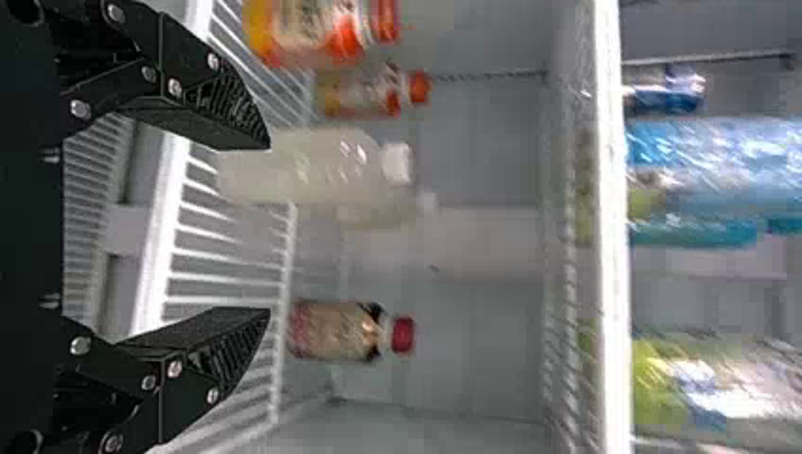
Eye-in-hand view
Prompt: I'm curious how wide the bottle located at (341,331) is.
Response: ~0.056 metres.

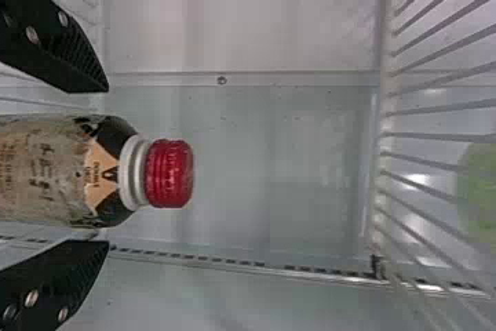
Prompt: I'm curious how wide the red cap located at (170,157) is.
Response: ~0.027 metres.

